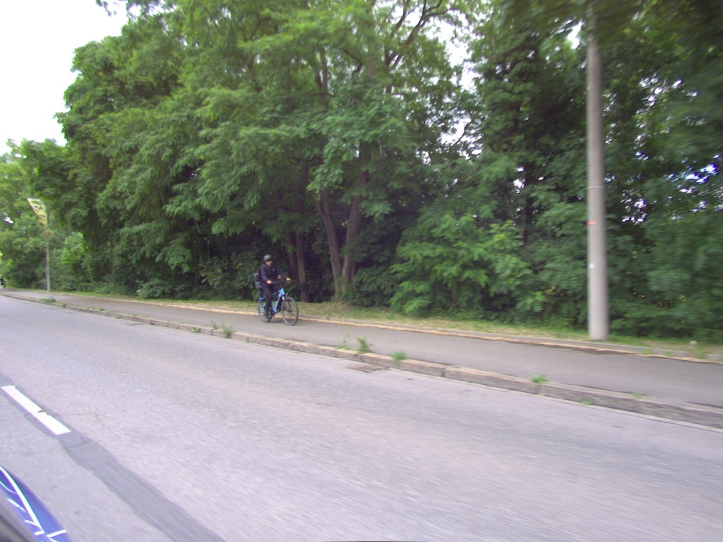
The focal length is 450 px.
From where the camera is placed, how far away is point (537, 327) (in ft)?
31.3

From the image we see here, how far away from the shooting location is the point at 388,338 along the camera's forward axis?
9238 millimetres

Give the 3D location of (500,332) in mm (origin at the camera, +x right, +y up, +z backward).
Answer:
(2764, -1185, -8832)

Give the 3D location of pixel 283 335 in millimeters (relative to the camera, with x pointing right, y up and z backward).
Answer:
(-1799, -1459, -10509)

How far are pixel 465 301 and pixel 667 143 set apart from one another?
5.91 metres

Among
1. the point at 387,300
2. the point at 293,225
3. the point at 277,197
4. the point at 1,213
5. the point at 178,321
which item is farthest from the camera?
the point at 1,213

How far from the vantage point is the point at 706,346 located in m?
6.69

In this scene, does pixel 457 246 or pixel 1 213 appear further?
pixel 1 213

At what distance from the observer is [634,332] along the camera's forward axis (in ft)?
27.7

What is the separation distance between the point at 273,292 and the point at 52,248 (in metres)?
38.5

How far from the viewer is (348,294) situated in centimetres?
1399

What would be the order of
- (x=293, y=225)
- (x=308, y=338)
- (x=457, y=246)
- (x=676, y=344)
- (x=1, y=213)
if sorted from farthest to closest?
(x=1, y=213)
(x=293, y=225)
(x=457, y=246)
(x=308, y=338)
(x=676, y=344)

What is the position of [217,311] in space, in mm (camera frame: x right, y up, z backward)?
(-5183, -1442, -16531)

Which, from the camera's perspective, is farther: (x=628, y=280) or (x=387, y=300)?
(x=387, y=300)

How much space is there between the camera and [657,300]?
932 cm

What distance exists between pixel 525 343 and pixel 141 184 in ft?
50.6

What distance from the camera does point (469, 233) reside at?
10140mm

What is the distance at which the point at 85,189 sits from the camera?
80.3 ft

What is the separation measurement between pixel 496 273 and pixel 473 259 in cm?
78

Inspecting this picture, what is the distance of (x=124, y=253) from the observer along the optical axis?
78.2 ft

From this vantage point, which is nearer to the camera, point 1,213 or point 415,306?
point 415,306

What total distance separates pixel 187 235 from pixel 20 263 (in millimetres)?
47019

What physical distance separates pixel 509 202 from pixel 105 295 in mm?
28239
